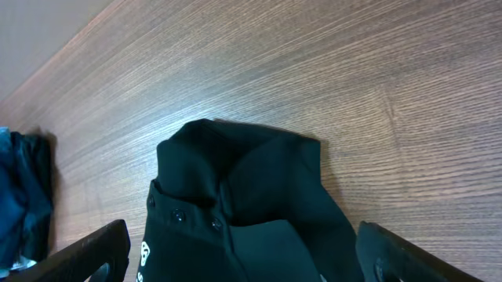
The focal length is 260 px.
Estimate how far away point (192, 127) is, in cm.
29.2
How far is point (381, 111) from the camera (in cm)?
21.7
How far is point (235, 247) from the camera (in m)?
0.228
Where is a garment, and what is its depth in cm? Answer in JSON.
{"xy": [227, 197], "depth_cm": 24.4}
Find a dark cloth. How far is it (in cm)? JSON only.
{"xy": [25, 152], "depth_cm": 48.1}
